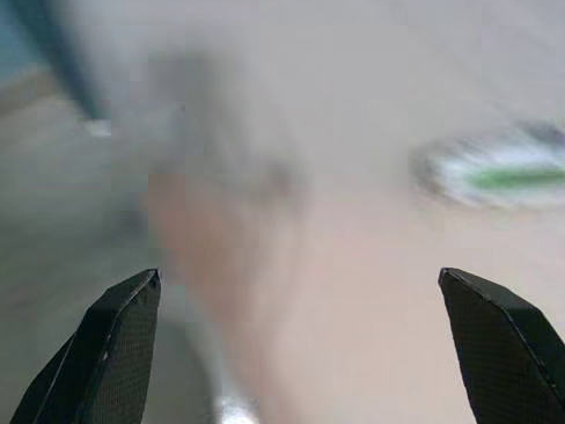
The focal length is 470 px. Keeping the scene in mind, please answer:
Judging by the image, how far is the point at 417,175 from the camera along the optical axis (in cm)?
33.0

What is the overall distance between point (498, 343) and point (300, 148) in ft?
0.866

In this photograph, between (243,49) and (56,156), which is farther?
(56,156)

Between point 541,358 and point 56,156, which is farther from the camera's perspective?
point 56,156

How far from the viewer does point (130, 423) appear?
3.25 inches

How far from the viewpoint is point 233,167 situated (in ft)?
1.116

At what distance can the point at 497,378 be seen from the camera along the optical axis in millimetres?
86

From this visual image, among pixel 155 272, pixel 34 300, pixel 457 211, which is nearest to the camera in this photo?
pixel 155 272

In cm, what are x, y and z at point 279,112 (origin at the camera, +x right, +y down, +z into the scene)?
(-0.2, -7.3, 34.8)

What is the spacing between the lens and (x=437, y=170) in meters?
0.331

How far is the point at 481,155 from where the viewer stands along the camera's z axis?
1.099 feet

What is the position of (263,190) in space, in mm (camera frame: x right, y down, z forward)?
(-14, -15, 332)

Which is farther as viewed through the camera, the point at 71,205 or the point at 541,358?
the point at 71,205

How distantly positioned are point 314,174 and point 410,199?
0.222ft

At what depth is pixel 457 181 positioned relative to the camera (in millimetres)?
328

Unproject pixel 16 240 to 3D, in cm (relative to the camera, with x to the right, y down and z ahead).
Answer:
(-48.6, 5.2, 83.2)

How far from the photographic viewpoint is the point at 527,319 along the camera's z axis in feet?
0.275

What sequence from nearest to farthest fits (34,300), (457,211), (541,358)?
(541,358), (457,211), (34,300)

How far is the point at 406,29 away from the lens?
377mm

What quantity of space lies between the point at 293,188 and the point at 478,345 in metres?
0.242

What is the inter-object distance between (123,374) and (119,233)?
31.09 inches

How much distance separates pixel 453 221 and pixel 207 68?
0.211 m
